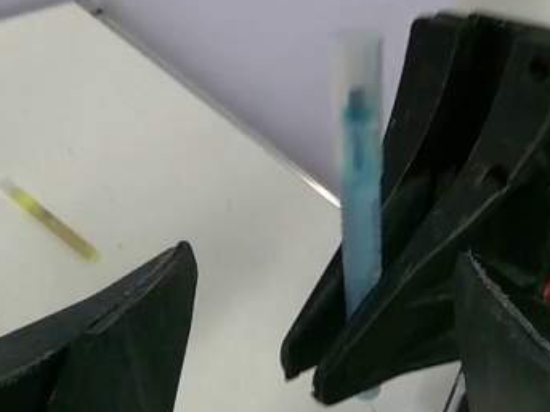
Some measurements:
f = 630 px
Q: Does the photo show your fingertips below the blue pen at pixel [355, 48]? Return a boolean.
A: True.
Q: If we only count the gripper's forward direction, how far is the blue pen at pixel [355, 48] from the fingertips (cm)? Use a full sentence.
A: For the fingertips to be even with the blue pen at pixel [355, 48], the arm must advance 4.0 cm.
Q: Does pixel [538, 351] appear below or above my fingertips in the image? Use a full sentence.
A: In the image, pixel [538, 351] is below the fingertips.
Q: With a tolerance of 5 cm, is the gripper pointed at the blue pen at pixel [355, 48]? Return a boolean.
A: true
